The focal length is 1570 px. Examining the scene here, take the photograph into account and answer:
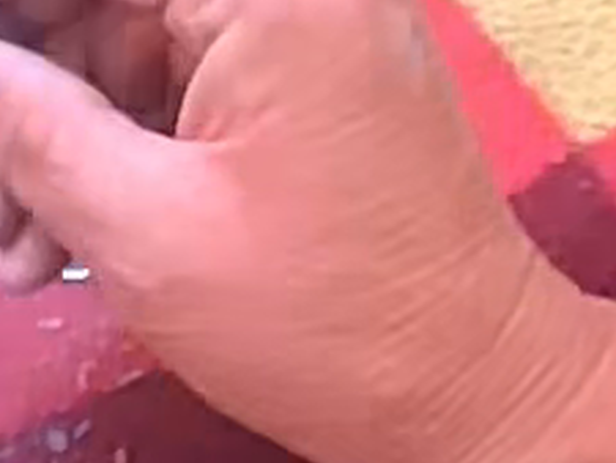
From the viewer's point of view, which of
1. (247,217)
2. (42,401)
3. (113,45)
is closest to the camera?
(247,217)

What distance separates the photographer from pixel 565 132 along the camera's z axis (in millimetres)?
392

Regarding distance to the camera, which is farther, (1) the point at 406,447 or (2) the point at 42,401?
(2) the point at 42,401

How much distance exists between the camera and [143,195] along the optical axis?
0.248m

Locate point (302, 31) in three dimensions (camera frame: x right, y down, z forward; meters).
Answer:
(-0.001, -0.030, 0.239)

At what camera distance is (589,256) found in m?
0.385

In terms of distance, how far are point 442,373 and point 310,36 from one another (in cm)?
5.7

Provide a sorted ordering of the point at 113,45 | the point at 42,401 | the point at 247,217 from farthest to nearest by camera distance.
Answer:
the point at 42,401, the point at 113,45, the point at 247,217

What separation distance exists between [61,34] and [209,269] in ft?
0.216

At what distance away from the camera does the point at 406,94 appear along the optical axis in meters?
0.246

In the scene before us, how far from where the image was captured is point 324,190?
24.0 cm

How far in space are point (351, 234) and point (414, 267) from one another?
0.012 meters

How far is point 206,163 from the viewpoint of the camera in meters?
0.249

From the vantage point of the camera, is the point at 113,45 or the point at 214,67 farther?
the point at 113,45

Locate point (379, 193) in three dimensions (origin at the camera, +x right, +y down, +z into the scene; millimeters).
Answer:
(11, -6, 243)

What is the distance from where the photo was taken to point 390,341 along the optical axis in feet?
0.804

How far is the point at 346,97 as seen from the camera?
0.240 m

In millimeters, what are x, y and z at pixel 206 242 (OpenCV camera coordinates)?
(-16, 2, 242)

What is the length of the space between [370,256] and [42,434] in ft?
0.461

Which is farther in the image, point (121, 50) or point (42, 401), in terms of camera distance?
point (42, 401)

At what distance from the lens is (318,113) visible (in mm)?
240
